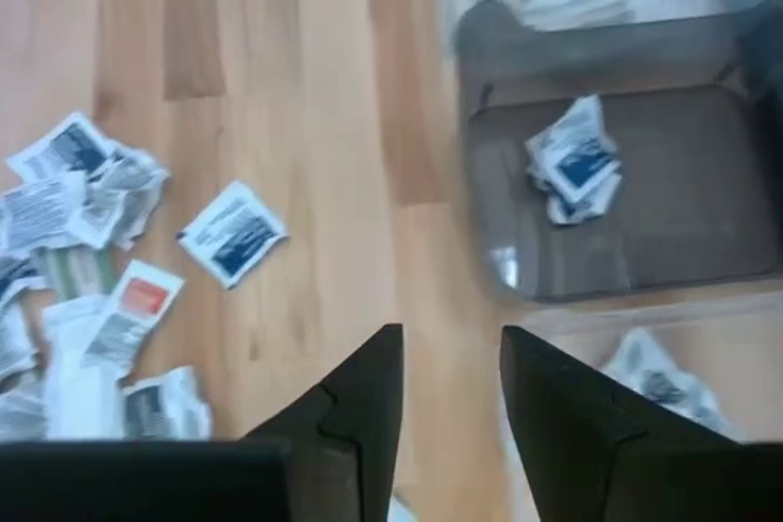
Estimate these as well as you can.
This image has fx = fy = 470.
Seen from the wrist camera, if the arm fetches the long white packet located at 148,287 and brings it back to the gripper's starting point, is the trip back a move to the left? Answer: No.
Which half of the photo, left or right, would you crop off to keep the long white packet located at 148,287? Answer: Right.
